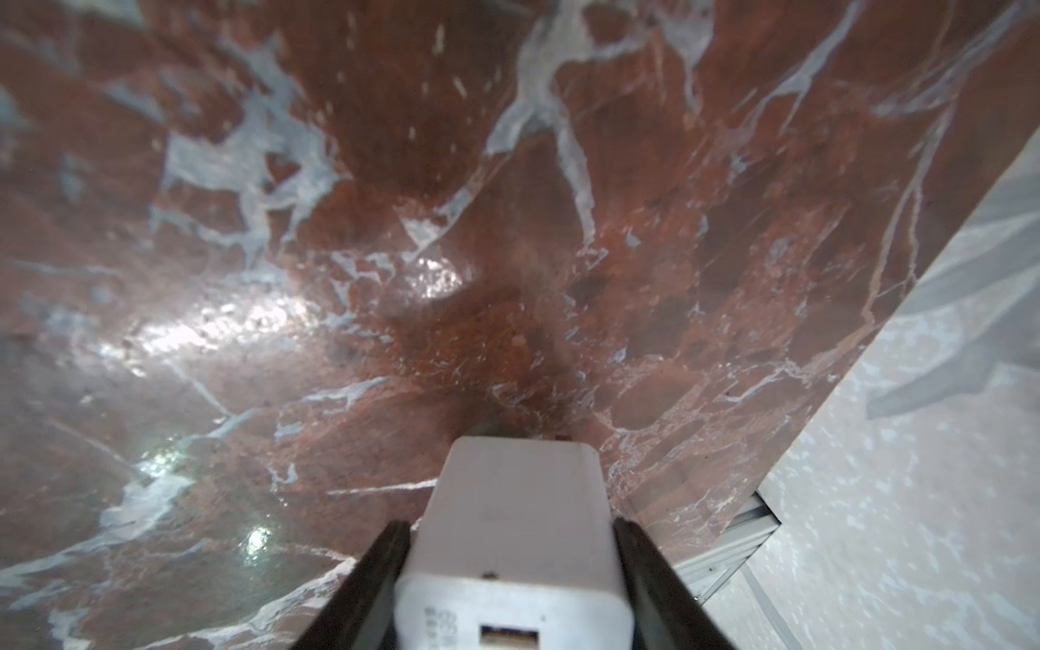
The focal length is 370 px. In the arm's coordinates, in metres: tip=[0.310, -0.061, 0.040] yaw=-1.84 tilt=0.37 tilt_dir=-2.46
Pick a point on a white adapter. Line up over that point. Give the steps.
White adapter: at (511, 574)
Spot straight below the gripper: (479, 420)
Offset right in the picture ≈ -0.005 m (measured in the arm's xy plane; from this camera angle, the point appears right of the landing spot)
Offset up in the picture ≈ 0.019 m (measured in the arm's xy plane; from this camera angle, the point appears below the landing spot)
Picture right, in the arm's axes = (cos(yaw), sin(yaw)) = (cos(-1.84), sin(-1.84)) = (-0.266, -0.964)
Picture up, in the arm's axes = (-sin(yaw), cos(yaw)) = (0.964, -0.266)
Move = offset right × picture right + offset up × picture up = -0.005 × (-0.266, -0.964) + 0.019 × (0.964, -0.266) = (0.020, 0.000) m
Goal = tip + move = (0.310, -0.061) + (0.020, 0.000) = (0.330, -0.061) m
Distance to move = √(0.020² + 0.000²) = 0.02000 m
Lined up already (within 0.02 m)? 0.02000 ≥ 0.02, so no
